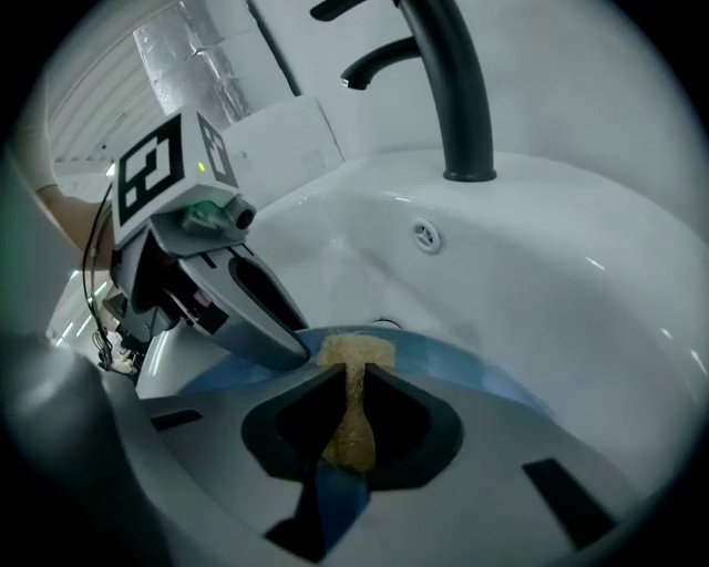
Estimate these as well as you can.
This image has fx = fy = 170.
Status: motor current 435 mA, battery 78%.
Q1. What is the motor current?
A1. 435 mA

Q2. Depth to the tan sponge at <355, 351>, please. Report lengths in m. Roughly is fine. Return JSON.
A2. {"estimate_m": 0.12}

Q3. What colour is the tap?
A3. Black

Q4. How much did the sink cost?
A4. I can't tell the sink's price from the photo.

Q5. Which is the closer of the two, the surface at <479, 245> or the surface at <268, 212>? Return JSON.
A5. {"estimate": "surface at <479, 245>"}

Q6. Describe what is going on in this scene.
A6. A gripper is holding a tan, rough-textured item over a white sink with a black tap. Another gripper device, with black-and-white square markers on top, reaches in from the left. Something blue is visible in the sink behind the near gripper.

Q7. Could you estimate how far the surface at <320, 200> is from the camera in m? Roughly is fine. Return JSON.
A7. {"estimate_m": 0.29}

